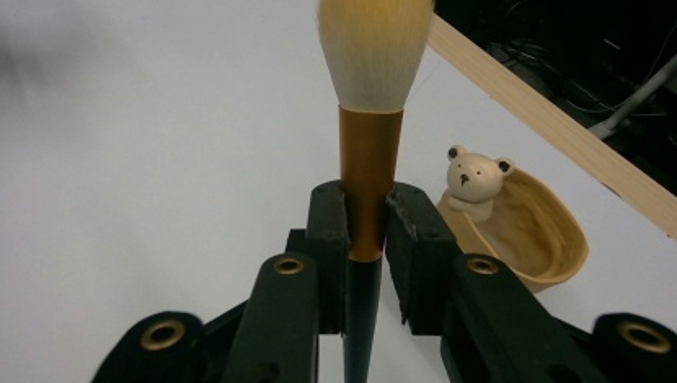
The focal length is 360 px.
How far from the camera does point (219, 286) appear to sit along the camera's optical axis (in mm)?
224

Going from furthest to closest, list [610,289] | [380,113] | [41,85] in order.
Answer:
1. [41,85]
2. [610,289]
3. [380,113]

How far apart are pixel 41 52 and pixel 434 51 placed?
41.6cm

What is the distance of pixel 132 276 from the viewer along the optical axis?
8.64 inches

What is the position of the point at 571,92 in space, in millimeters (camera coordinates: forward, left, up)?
(1594, -1052, 449)

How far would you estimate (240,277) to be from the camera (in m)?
0.230

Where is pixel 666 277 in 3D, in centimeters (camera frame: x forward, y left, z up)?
(28.0, -25.8, -6.8)

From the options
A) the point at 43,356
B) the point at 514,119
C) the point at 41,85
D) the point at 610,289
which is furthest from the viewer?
the point at 514,119

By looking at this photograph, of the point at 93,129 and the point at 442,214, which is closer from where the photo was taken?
the point at 442,214

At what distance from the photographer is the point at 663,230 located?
1.107ft

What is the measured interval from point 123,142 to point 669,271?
1.467ft

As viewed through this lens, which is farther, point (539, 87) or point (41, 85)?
point (539, 87)

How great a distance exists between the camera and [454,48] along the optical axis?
46.6 centimetres

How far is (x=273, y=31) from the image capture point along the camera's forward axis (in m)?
0.399

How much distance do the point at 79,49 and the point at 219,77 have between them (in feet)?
0.442

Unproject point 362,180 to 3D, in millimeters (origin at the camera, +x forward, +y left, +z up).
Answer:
(84, -6, 3)

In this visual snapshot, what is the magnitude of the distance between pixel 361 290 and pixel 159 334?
56 mm

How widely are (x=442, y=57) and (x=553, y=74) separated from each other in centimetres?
155.6

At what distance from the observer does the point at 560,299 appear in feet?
0.839

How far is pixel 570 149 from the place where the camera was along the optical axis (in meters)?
0.389

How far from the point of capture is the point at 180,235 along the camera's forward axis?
0.240 m

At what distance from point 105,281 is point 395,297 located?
0.601 ft

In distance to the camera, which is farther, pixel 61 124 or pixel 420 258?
pixel 61 124
